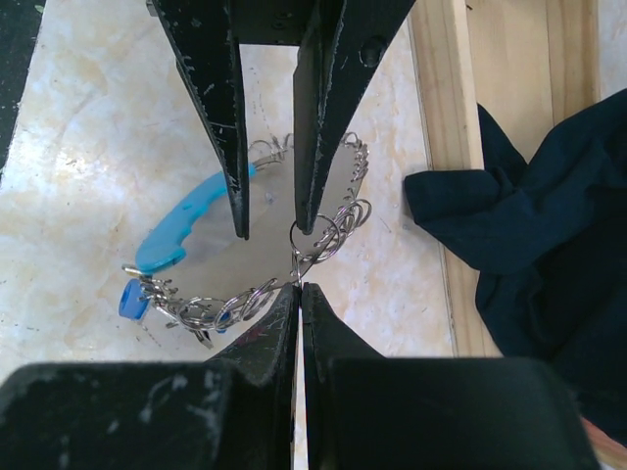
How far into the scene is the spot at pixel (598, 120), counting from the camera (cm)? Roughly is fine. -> 35
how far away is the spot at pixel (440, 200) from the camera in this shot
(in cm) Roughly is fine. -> 34
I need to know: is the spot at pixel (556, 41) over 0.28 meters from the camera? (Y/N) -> Y
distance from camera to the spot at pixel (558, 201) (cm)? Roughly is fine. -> 32
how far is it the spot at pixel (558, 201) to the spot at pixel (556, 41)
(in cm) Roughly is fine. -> 25
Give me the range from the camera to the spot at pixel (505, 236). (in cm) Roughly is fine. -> 32
